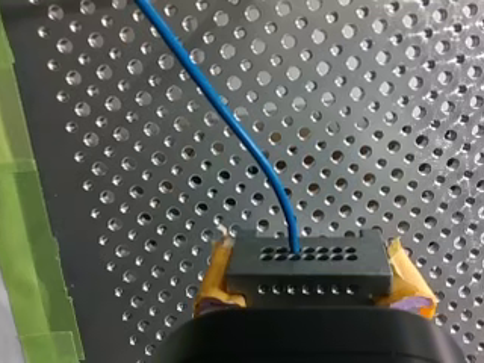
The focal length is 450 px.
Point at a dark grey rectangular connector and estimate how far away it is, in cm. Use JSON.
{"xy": [338, 274], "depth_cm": 11.3}
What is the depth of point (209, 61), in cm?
29.6
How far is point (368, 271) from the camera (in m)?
0.113
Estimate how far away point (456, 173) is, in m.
0.326
